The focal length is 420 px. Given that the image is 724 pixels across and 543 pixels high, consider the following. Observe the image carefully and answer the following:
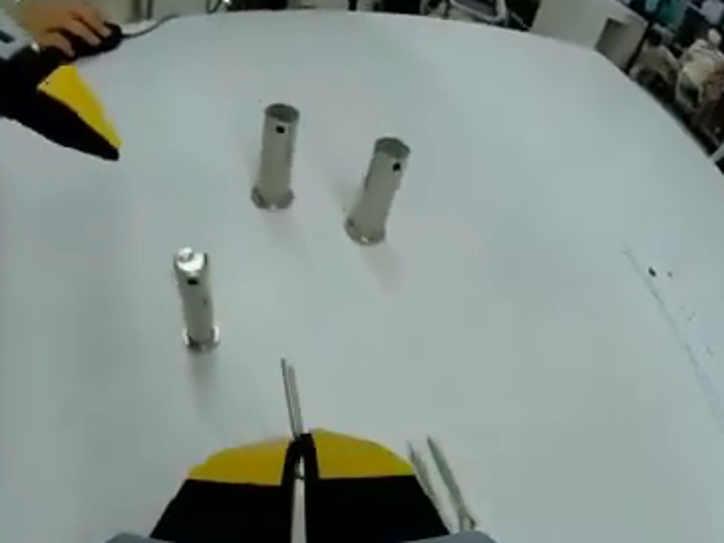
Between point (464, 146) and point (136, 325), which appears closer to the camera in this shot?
point (136, 325)

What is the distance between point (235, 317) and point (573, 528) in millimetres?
221

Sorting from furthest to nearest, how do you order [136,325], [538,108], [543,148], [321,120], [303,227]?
[538,108], [543,148], [321,120], [303,227], [136,325]

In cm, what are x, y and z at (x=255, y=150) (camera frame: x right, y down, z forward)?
(-7.4, -8.6, 28.4)

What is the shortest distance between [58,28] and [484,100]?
44.2cm

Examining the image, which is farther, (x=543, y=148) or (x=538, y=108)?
(x=538, y=108)

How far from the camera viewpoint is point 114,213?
222mm

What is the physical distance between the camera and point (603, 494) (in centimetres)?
19.4

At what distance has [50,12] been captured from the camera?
0.263 meters

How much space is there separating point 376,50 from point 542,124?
20.5cm

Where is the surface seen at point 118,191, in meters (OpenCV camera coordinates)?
(-0.153, -0.050, 0.232)

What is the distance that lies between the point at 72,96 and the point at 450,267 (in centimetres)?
22.7

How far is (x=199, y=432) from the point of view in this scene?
6.60 inches

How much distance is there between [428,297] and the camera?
0.245 m

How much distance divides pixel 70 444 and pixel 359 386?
0.460 ft

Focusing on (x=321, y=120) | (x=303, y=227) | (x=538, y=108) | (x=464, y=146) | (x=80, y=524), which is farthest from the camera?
(x=538, y=108)

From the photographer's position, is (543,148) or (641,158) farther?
(641,158)

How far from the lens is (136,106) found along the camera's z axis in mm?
286

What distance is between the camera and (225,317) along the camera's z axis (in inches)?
8.07

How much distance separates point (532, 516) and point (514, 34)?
28.79 inches

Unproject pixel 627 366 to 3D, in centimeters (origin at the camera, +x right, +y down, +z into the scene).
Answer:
(19.3, 6.9, 25.4)

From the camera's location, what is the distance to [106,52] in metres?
0.330

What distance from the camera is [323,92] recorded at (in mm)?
352
